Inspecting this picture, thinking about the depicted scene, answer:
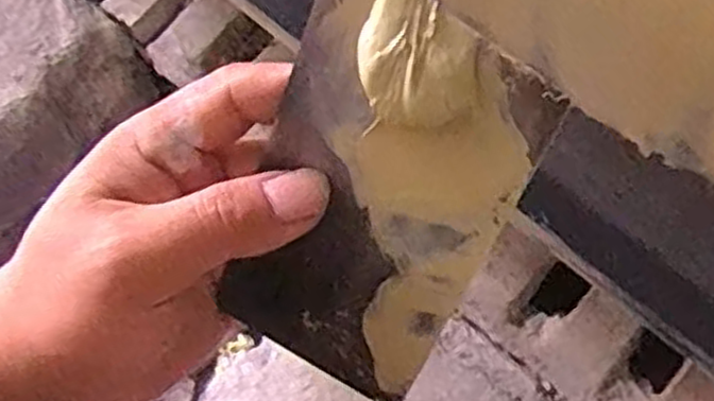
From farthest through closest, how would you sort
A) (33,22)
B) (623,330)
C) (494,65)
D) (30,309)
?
(33,22), (623,330), (30,309), (494,65)

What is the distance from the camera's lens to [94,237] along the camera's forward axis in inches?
8.79

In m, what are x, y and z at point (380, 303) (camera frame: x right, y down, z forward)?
(0.008, 0.032, 0.255)

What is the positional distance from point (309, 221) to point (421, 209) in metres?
0.033

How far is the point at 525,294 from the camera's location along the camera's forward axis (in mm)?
835

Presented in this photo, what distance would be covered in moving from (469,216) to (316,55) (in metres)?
0.063

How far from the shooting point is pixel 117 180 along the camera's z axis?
236 mm

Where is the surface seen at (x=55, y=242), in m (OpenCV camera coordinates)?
(-0.084, 0.012, 0.230)

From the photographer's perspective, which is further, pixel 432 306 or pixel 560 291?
pixel 560 291

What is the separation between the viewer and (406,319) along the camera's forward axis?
0.254m

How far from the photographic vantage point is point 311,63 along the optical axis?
228mm

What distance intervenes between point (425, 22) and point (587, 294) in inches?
26.18

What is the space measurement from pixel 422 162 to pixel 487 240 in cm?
2.9

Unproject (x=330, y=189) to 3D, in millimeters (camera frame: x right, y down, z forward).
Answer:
(-8, -3, 242)

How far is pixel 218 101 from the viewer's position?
0.239 m

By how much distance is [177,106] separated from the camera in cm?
24.2

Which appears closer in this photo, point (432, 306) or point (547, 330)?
point (432, 306)

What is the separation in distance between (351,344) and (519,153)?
0.298ft

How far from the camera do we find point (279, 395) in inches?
31.33

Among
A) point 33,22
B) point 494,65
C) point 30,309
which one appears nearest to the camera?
point 494,65

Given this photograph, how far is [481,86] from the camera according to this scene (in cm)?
21.1

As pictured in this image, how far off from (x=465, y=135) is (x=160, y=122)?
90 millimetres

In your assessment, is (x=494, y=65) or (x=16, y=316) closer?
(x=494, y=65)
